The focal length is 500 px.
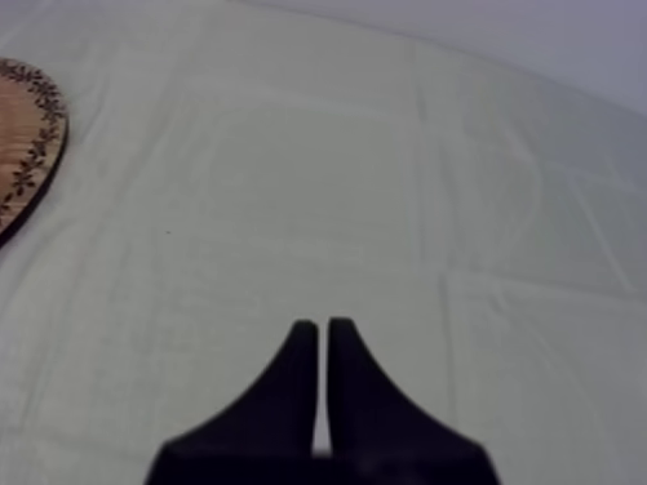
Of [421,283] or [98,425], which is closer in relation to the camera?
[98,425]

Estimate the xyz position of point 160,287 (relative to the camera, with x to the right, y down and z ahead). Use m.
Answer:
(-0.103, 0.028, 0.305)

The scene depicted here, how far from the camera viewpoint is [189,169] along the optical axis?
1.247 feet

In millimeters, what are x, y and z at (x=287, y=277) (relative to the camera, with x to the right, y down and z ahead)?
(-24, 23, 329)

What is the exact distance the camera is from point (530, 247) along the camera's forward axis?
394mm

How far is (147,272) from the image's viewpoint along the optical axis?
0.311 m

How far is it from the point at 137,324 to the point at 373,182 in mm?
221

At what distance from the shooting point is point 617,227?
17.12 inches

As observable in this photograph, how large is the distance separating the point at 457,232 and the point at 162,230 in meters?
0.224

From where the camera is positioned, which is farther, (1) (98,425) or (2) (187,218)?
(2) (187,218)

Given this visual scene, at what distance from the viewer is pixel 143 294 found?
299 mm

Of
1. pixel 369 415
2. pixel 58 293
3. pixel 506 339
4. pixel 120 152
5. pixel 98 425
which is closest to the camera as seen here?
pixel 369 415

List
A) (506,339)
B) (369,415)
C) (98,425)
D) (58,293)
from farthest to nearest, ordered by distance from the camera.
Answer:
(506,339) → (58,293) → (98,425) → (369,415)

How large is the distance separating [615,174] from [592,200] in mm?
83

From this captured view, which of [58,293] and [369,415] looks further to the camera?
[58,293]

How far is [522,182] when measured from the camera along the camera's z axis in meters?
0.451

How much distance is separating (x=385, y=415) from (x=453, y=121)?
469 millimetres

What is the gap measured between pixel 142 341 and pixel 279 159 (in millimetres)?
194

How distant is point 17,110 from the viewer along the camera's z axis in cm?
38.5

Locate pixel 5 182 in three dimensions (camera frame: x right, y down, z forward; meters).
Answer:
(-0.245, -0.046, 0.329)

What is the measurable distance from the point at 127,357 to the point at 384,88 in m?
0.381

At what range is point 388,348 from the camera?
0.307m

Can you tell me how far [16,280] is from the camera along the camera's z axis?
0.938 feet
